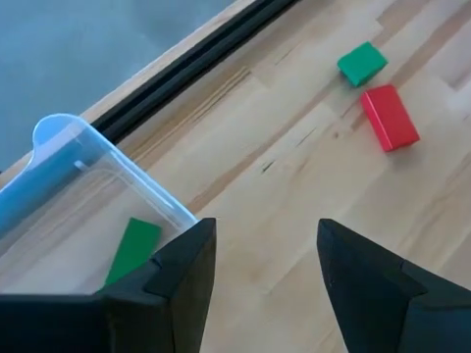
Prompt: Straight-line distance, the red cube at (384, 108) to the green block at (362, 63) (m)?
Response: Roughly 0.048 m in a straight line.

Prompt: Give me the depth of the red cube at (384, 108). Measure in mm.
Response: 294 mm, roughly.

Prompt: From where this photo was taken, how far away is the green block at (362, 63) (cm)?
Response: It's 29.9 cm away.

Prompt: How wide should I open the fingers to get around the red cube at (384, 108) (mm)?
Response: Around 33 mm, I'd say.

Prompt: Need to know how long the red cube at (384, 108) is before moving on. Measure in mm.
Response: around 60 mm

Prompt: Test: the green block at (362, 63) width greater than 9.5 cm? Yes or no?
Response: No.

